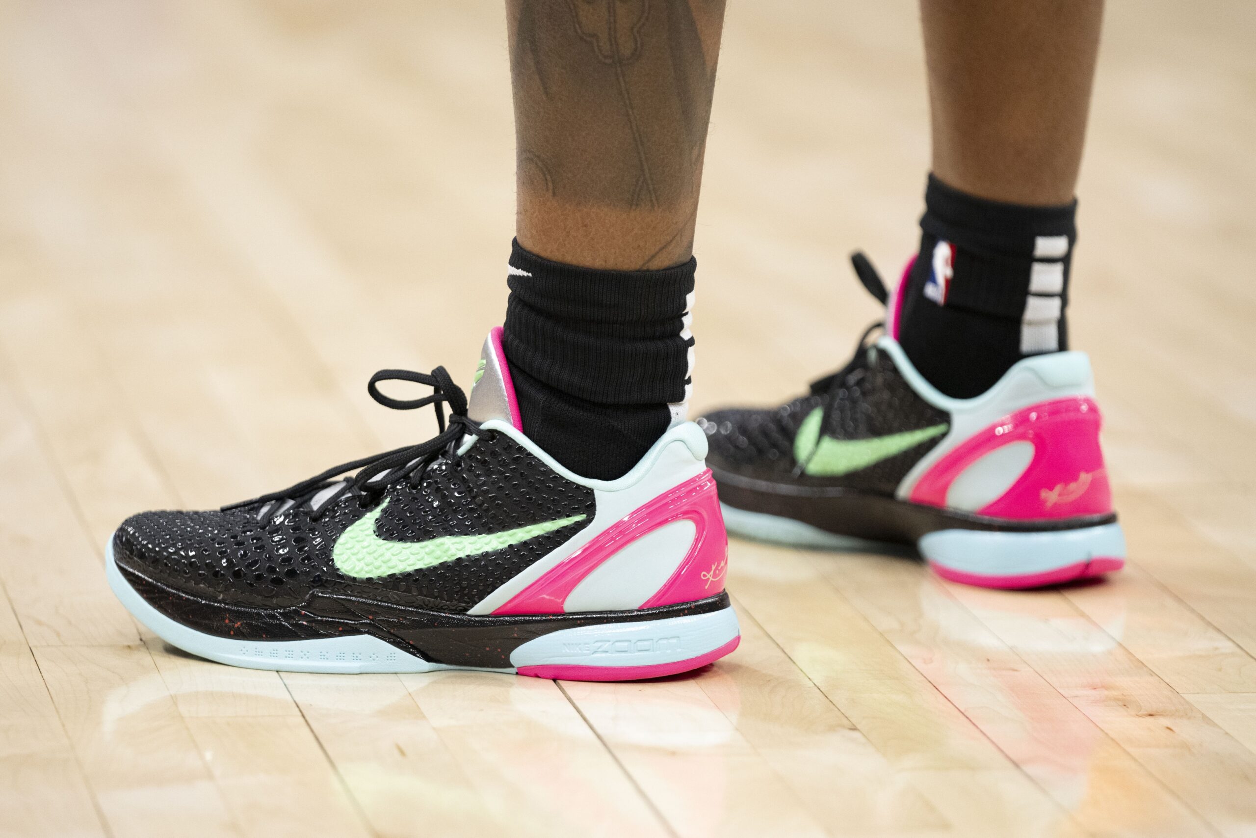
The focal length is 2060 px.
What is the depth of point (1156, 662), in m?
1.111
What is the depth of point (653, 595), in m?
1.046
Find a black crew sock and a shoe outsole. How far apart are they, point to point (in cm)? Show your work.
Black crew sock: at (597, 357), depth ~ 102.3 cm
Shoe outsole: at (528, 660), depth ~ 105.1 cm
Difference in the image plane ~ 15.7 cm
Depth difference = 105.1 - 102.3 = 2.8 cm
Total distance = sqrt(difference in the image plane**2 + depth difference**2) = sqrt(15.7**2 + 2.8**2) = 15.9 cm
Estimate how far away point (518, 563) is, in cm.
103.9
